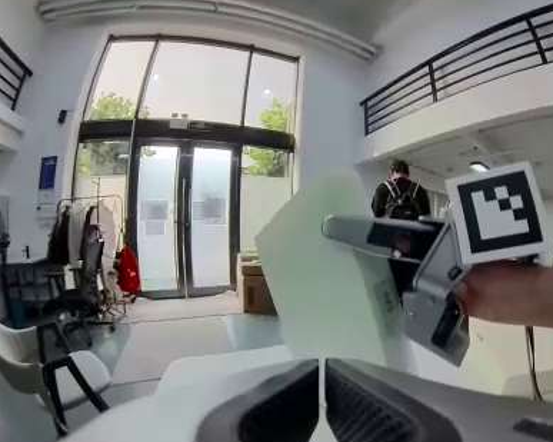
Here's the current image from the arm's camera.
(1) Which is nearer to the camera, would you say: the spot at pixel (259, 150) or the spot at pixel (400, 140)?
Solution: The spot at pixel (400, 140) is closer.
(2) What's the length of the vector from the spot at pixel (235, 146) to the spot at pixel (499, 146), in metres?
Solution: Looks like 4.32 m.
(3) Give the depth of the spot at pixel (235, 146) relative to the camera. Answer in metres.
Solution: Approximately 3.52 m.
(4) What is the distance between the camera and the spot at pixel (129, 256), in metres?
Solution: I'd estimate 2.66 m.
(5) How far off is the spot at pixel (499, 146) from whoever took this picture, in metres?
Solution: Its depth is about 2.27 m.
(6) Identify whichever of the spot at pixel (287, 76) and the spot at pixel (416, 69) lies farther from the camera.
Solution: The spot at pixel (287, 76) lies farther out.
